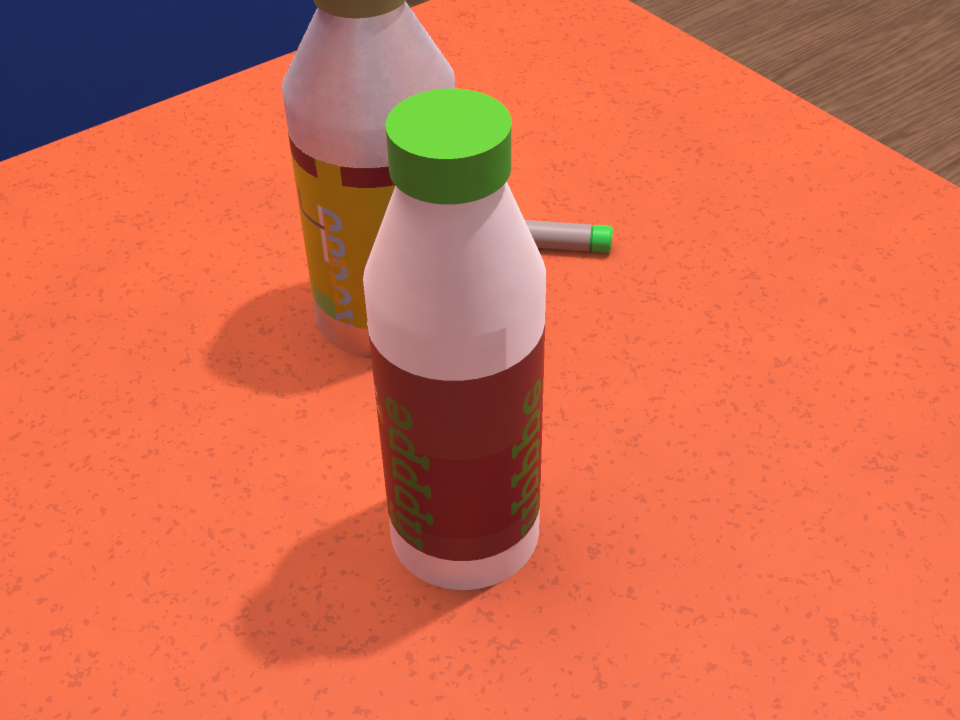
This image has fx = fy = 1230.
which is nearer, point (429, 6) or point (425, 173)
point (425, 173)
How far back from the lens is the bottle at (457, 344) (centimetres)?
30.9
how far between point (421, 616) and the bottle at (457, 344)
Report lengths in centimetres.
10.7
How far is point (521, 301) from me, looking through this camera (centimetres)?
31.2
